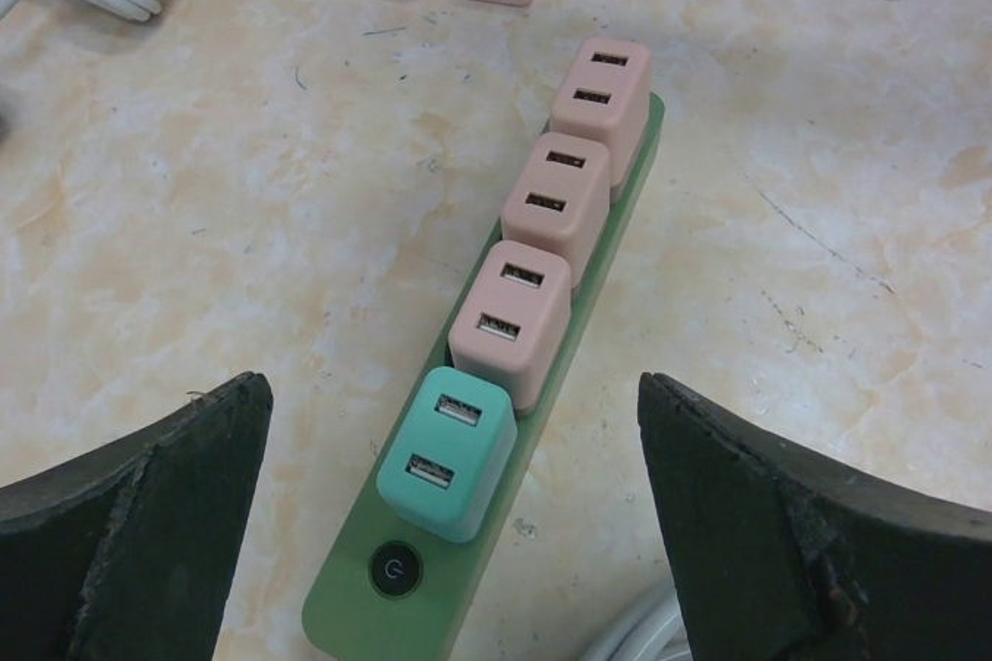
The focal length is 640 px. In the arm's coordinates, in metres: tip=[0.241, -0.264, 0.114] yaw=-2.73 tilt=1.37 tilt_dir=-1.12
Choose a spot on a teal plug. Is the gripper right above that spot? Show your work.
Teal plug: pixel (447, 456)
Where the gripper would land: (468, 422)
Error right in the picture ≈ -0.006 m
Error up in the picture ≈ -0.009 m
Picture right, in the arm's axes = (cos(yaw), sin(yaw)) = (cos(-2.73), sin(-2.73)) = (-0.916, -0.400)
Picture up, in the arm's axes = (-sin(yaw), cos(yaw)) = (0.400, -0.916)
Move = error right · picture right + error up · picture up = -0.006 · (-0.916, -0.400) + (-0.009) · (0.400, -0.916) = (0.002, 0.011) m
New position = tip + move = (0.241, -0.264) + (0.002, 0.011) = (0.243, -0.253) m
Distance to move = √(0.002² + 0.011²) = 0.011 m
Lined up (within 0.02 m)? 0.011 < 0.02, so yes
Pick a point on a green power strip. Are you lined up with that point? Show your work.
Green power strip: pixel (365, 625)
Where the gripper would land: (468, 422)
Error right in the picture ≈ -0.041 m
Error up in the picture ≈ -0.047 m
Picture right, in the arm's axes = (cos(yaw), sin(yaw)) = (cos(-2.73), sin(-2.73)) = (-0.916, -0.400)
Picture up, in the arm's axes = (-sin(yaw), cos(yaw)) = (0.400, -0.916)
Move = error right · picture right + error up · picture up = -0.041 · (-0.916, -0.400) + (-0.047) · (0.400, -0.916) = (0.019, 0.059) m
New position = tip + move = (0.241, -0.264) + (0.019, 0.059) = (0.260, -0.205) m
Distance to move = √(0.019² + 0.059²) = 0.062 m
Lined up (within 0.02 m)? 0.062 ≥ 0.02, so no
